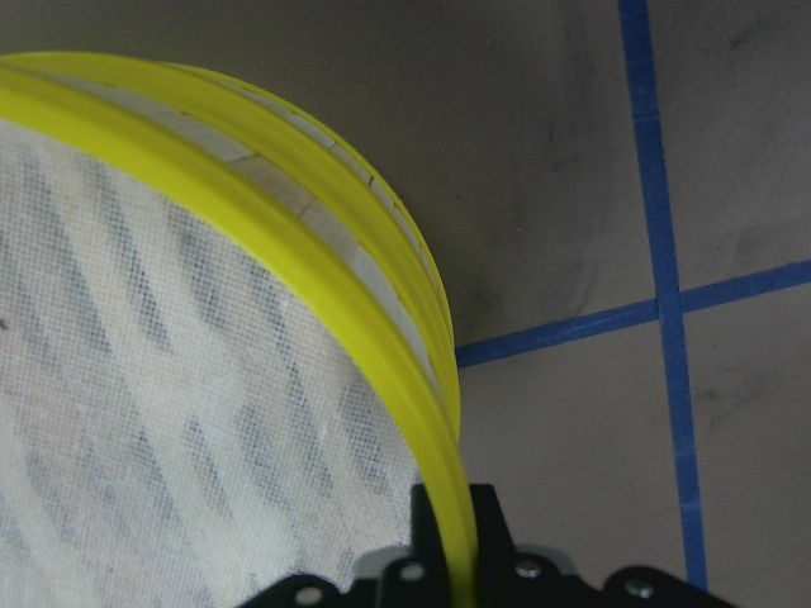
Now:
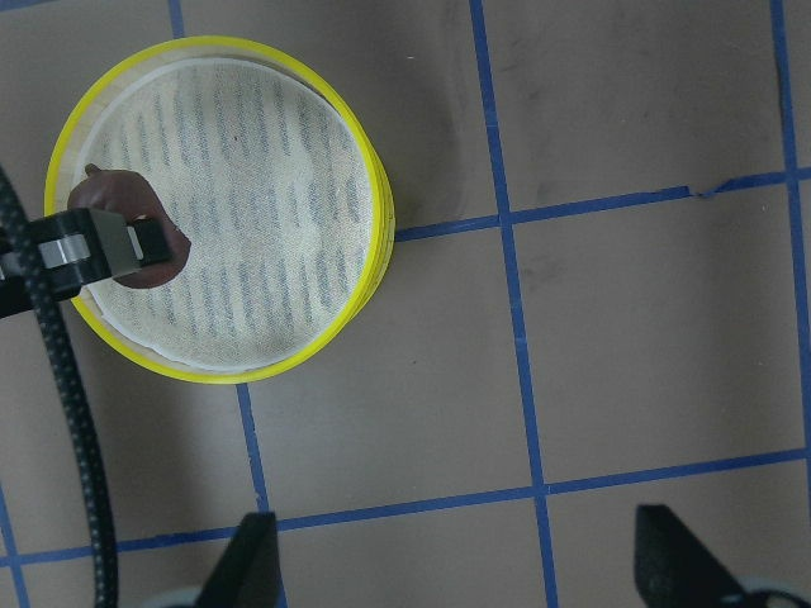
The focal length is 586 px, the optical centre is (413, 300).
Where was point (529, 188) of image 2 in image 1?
[719, 241]
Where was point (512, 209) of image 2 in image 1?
[684, 286]
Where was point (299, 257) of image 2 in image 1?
[271, 541]
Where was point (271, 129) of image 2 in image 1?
[141, 266]
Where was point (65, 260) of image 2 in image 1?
moved
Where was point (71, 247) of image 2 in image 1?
moved
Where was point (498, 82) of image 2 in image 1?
[661, 19]
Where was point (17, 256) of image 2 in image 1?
moved
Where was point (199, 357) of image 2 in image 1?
out of view
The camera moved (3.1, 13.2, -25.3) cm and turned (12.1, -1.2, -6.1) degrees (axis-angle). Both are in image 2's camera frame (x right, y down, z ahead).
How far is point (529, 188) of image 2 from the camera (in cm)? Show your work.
Same point in image 1: (719, 241)
Lens distortion: small
With the camera's turn undone = (719, 241) rotated by (-12.1, 1.2, 6.1) degrees = (735, 399)
Shift in y = 399 - 188 = 211 px
Pixels from centre = 399 - 300 = 99 px
Depth = (focal length * move down - pixels from centre * move ahead) / shift = (586 * 13.2 - 99 * (-25.3)) / 211 = (7735.2 - (-2504.7)) / 211 = 10239.9 / 211 = 48.5 cm
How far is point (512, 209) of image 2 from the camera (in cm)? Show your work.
Same point in image 1: (684, 286)
Lens distortion: small
With the camera's turn undone = (684, 286) rotated by (-12.1, 1.2, 6.1) degrees = (699, 442)
Shift in y = 442 - 209 = 233 px
Pixels from centre = 442 - 300 = 142 px
Depth = (focal length * move down - pixels from centre * move ahead) / shift = (586 * 13.2 - 142 * (-25.3)) / 233 = (7735.2 - (-3592.6)) / 233 = 11327.8 / 233 = 48.6 cm
